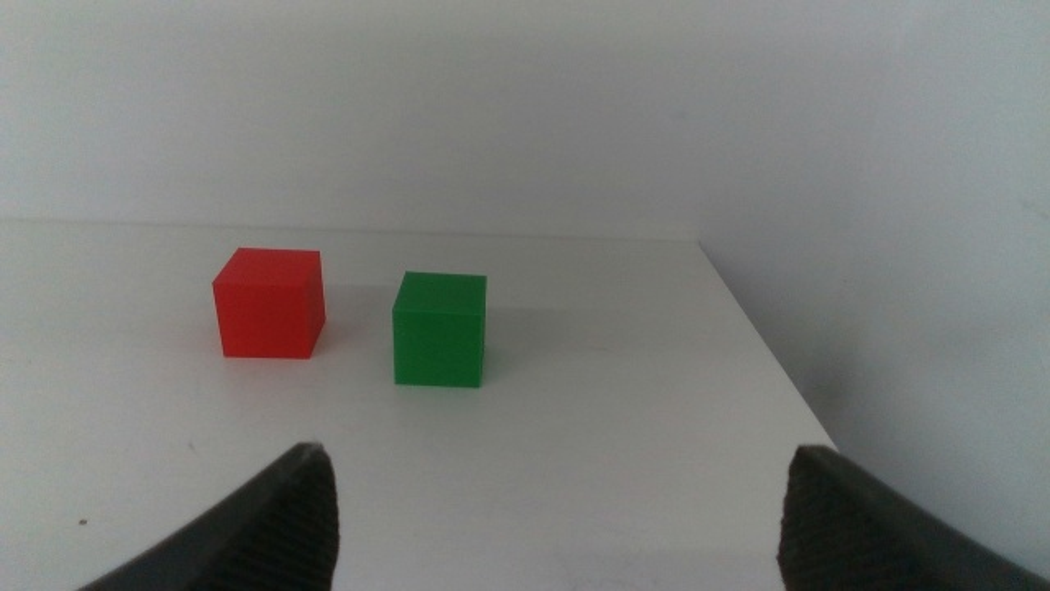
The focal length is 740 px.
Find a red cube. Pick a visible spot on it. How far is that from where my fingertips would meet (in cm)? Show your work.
Where the fingertips would meet: pixel (567, 493), depth: about 11.9 cm
Red cube: pixel (269, 302), depth: about 44.0 cm
Ahead = object depth - fingertip depth = 44.0 - 11.9 = 32.1 cm
Right of the fingertips: about -15.8 cm
Down from the fingertips: about -2.7 cm
Total distance = sqrt(ahead^2 + right^2 + down^2) = sqrt(32.1^2 + (-15.8)^2 + (-2.7)^2) = 35.9 cm
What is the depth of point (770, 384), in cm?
47.5
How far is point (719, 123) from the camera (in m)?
0.629
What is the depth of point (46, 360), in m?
0.430
